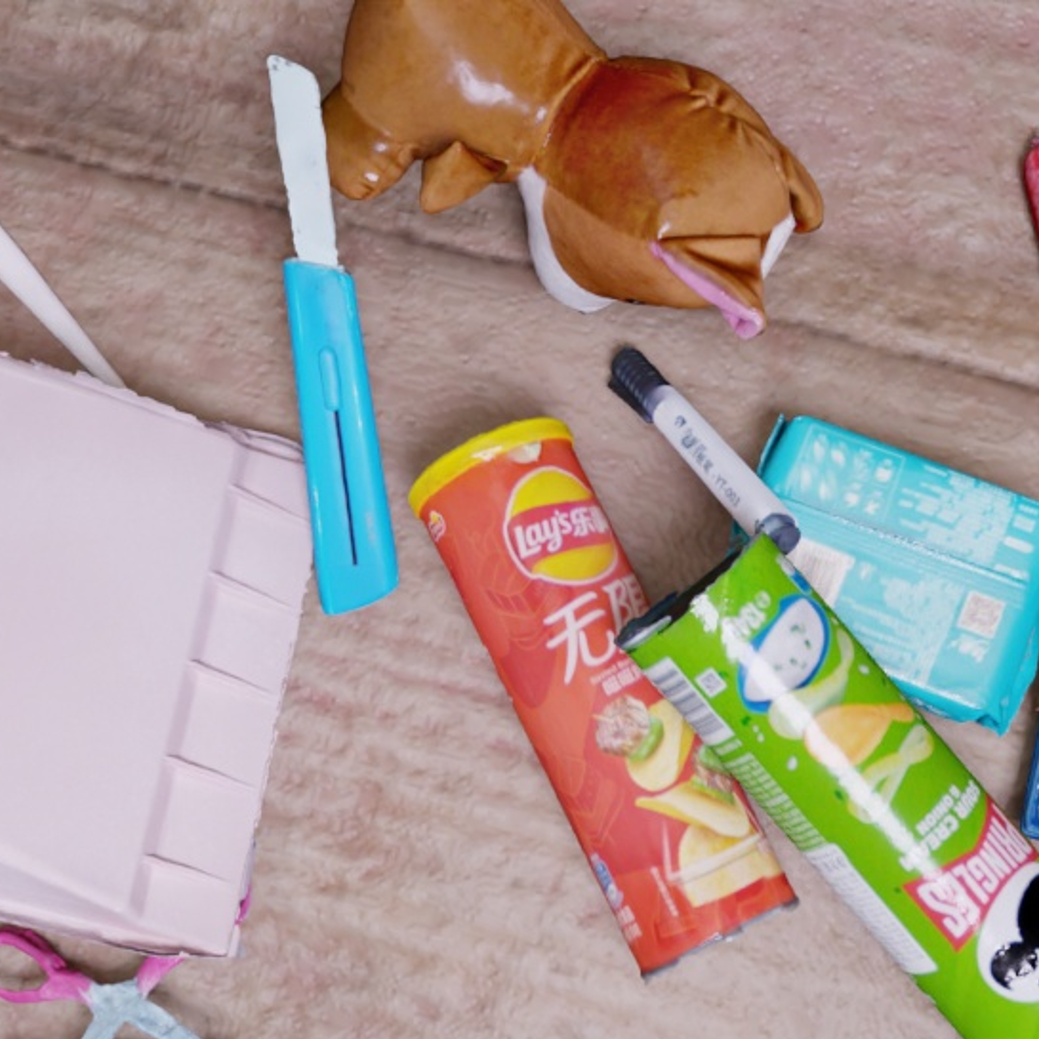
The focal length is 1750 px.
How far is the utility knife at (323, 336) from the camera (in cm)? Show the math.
Edge pixels: (295, 62), (358, 611)
Real size across the line of sight ≈ 21.7 cm
Apparent size = √((358 − 295)² + (611 − 62)²) = 553 px
Distance = focal length × real size ÷ apparent size = 1750 × 21.7 ÷ 553 = 68.7 cm
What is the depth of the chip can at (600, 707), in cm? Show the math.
Edge pixels: (475, 436), (722, 940)
Real size across the line of sight ≈ 22.1 cm
Apparent size = √((722 − 475)² + (940 − 436)²) = 561 px
Distance = focal length × real size ÷ apparent size = 1750 × 22.1 ÷ 561 = 68.9 cm
